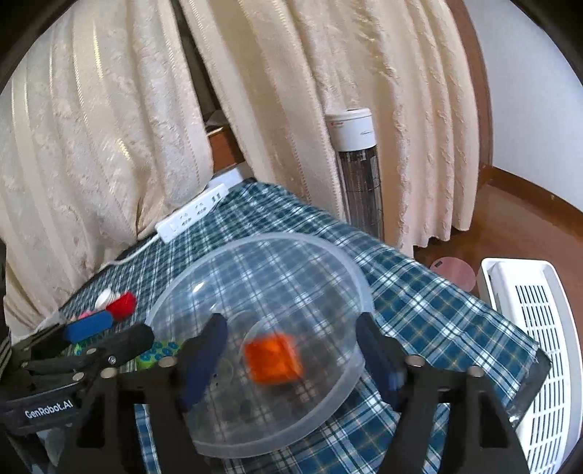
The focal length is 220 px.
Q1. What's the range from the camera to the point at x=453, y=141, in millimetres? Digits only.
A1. 752

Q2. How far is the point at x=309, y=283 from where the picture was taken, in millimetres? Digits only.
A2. 224

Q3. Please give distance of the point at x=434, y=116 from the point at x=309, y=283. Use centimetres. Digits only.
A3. 94.9

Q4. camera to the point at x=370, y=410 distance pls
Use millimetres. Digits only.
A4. 117

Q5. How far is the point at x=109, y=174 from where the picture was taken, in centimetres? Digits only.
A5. 34.5

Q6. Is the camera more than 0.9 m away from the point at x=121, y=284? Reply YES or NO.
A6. NO

